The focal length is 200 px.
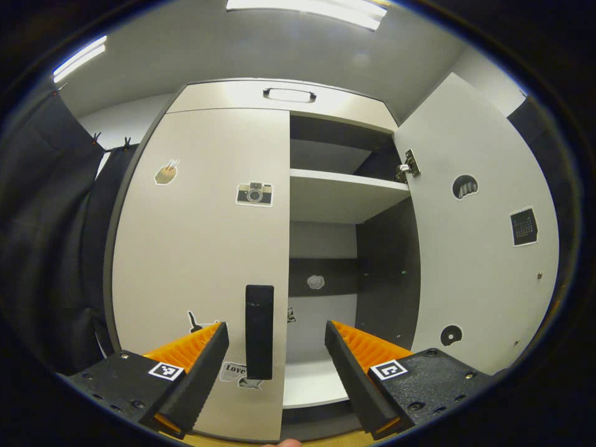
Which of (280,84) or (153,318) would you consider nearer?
(153,318)

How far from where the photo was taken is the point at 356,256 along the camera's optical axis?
1.972ft

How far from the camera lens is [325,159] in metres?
0.512

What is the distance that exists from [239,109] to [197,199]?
22.9 cm

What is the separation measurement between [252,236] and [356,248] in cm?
43.6

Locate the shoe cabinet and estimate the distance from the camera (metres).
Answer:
[230, 248], 0.241 metres

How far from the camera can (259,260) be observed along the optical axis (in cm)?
24.5

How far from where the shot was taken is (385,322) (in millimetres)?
393

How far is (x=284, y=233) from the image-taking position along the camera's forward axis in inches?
10.34

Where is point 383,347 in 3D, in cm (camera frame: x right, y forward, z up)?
(5.4, 8.9, -8.3)

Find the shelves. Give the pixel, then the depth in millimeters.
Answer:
(341, 192), 359 millimeters

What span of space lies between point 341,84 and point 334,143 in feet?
4.717

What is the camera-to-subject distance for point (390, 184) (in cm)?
33.0

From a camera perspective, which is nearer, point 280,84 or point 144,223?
point 144,223

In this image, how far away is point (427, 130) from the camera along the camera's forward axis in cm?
26.8

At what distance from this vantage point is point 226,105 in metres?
0.318

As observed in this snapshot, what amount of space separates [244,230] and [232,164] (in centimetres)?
11.9

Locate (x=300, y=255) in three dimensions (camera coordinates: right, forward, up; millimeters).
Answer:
(9, 576, -106)

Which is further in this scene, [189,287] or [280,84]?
[280,84]
